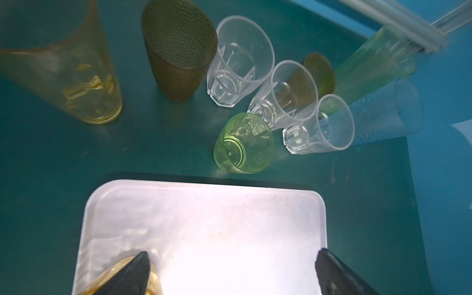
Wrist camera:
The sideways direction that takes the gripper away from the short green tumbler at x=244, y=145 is left.
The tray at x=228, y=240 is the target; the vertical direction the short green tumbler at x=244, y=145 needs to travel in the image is down.
